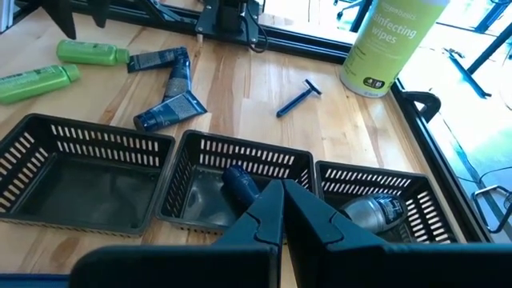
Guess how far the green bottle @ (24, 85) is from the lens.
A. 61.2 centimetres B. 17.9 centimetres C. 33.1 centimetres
C. 33.1 centimetres
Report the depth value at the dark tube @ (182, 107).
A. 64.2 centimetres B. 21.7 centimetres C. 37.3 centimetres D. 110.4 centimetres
C. 37.3 centimetres
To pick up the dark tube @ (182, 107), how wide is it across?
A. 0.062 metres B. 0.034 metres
B. 0.034 metres
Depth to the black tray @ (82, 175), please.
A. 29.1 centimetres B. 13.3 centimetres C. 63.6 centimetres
A. 29.1 centimetres
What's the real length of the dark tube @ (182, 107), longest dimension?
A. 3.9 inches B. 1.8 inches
A. 3.9 inches
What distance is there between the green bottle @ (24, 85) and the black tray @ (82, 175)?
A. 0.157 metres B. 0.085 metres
A. 0.157 metres
